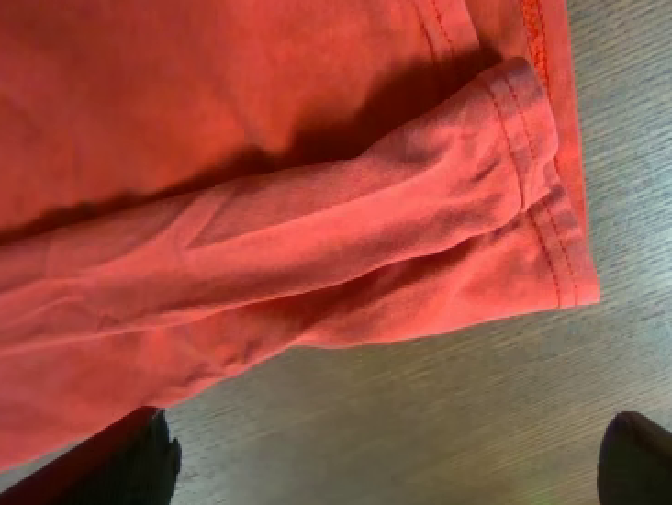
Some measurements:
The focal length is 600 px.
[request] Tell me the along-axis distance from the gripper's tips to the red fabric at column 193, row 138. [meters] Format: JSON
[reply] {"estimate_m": 0.135}
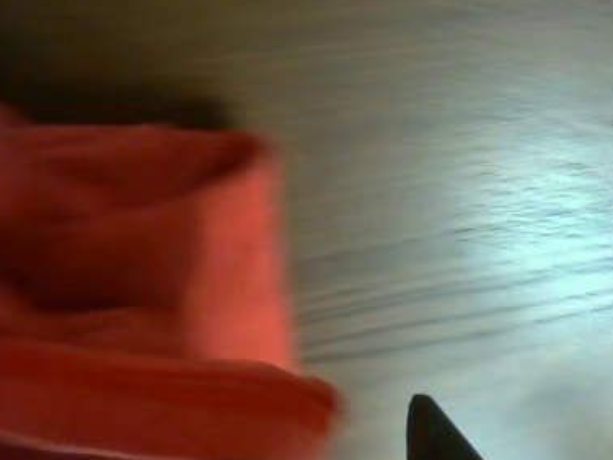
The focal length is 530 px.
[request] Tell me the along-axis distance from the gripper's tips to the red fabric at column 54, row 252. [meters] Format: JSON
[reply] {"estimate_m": 0.039}
